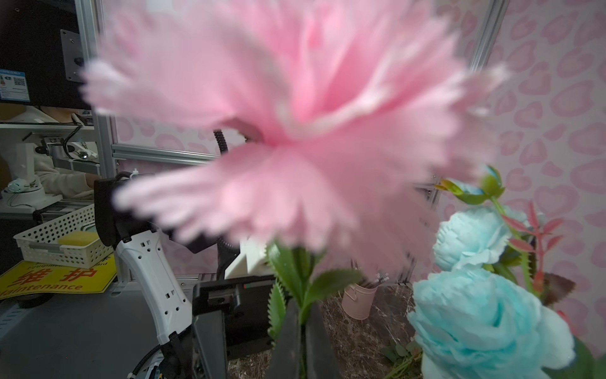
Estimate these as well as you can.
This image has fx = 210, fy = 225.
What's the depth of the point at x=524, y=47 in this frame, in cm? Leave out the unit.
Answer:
56.8
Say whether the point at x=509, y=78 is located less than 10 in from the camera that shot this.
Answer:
no
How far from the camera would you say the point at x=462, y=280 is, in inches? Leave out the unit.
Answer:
5.3
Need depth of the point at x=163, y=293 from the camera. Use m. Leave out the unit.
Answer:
0.391
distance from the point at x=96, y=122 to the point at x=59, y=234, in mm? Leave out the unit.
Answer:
535
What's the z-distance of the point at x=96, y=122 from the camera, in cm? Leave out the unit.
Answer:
51.3
